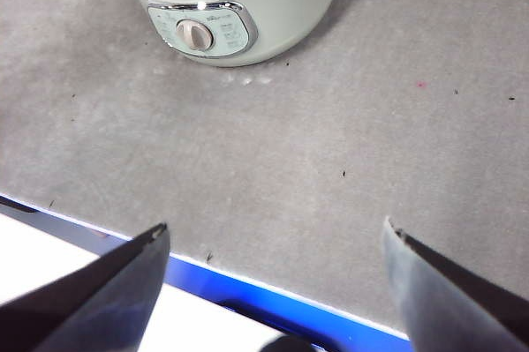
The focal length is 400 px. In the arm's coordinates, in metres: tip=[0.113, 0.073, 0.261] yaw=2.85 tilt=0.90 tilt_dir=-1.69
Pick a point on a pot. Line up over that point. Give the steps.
Pot: pixel (232, 12)
Spot straight below the gripper: (339, 323)
Error right in the image ≈ -0.080 m
Error up in the image ≈ 0.275 m
Image right, in the arm's axes = (cos(yaw), sin(yaw)) = (cos(2.85), sin(2.85)) = (-0.958, 0.287)
Image up, in the arm's axes = (-sin(yaw), cos(yaw)) = (-0.287, -0.958)
Move = error right × image right + error up × image up = -0.080 × (-0.958, 0.287) + 0.275 × (-0.287, -0.958) = (-0.002, -0.286) m
Goal = tip + move = (0.113, 0.073) + (-0.002, -0.286) = (0.111, -0.213) m
Length of the move = √((-0.002)² + (-0.286)²) = 0.286 m
Already lined up (within 0.02 m)? 0.286 ≥ 0.02, so no
